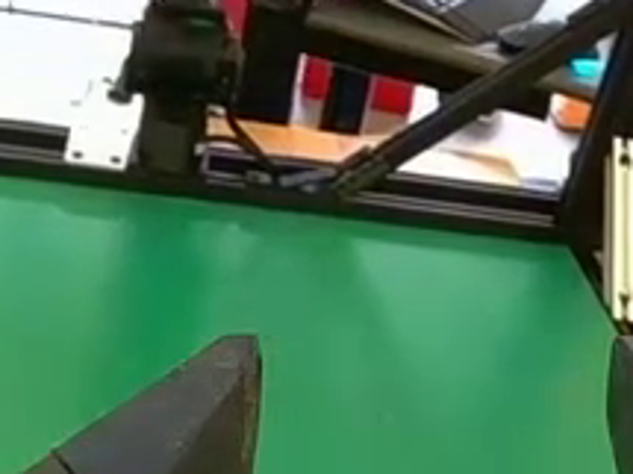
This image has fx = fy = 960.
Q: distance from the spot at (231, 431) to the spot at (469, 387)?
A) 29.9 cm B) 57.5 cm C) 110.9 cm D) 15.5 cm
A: B) 57.5 cm
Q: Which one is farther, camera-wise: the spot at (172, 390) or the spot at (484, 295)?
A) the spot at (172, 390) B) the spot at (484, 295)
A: B) the spot at (484, 295)
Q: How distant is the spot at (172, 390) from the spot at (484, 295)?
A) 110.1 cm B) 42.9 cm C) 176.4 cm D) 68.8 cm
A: D) 68.8 cm
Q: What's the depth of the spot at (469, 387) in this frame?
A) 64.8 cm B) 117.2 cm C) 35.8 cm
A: A) 64.8 cm
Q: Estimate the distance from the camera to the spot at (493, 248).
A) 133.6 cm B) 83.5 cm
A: B) 83.5 cm
